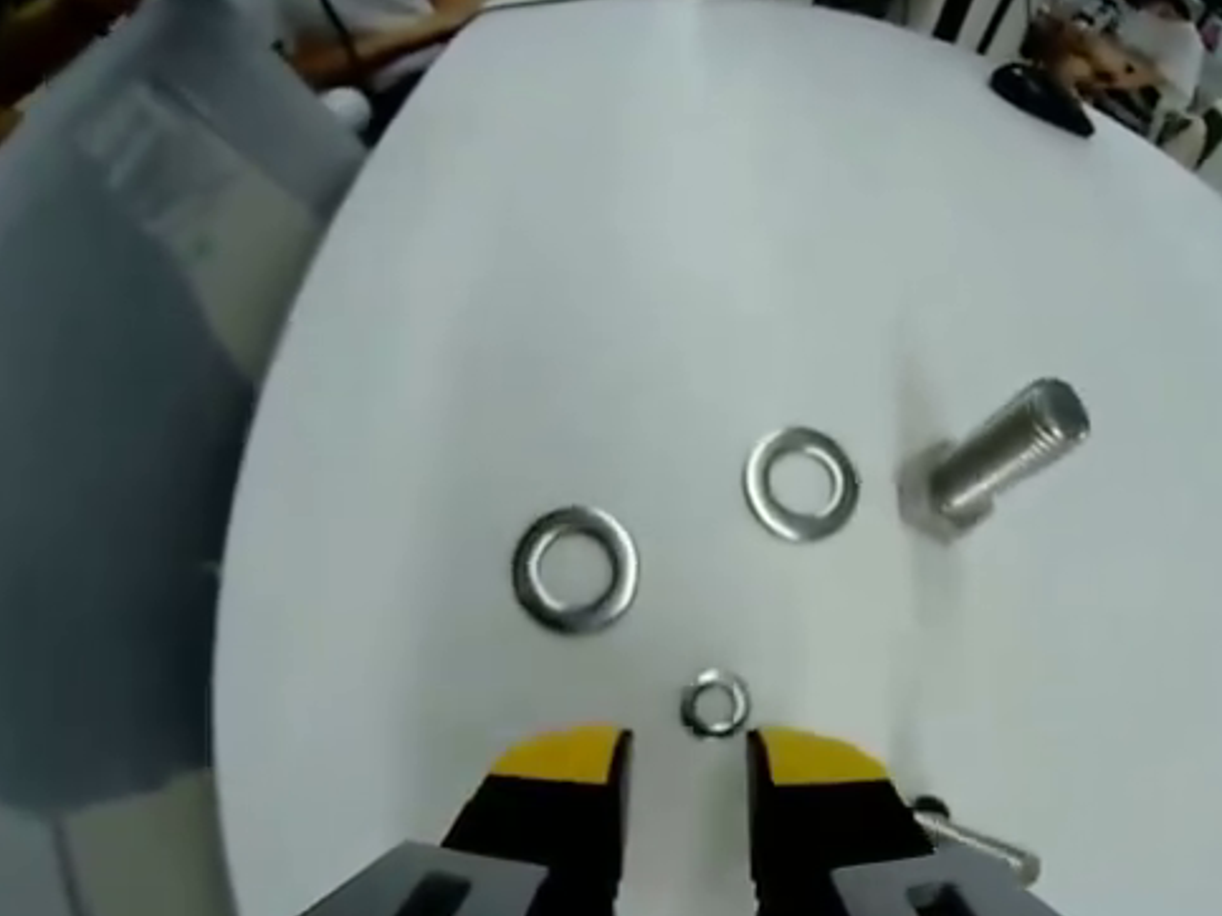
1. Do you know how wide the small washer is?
1.9 centimeters
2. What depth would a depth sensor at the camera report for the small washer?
13.8 centimeters
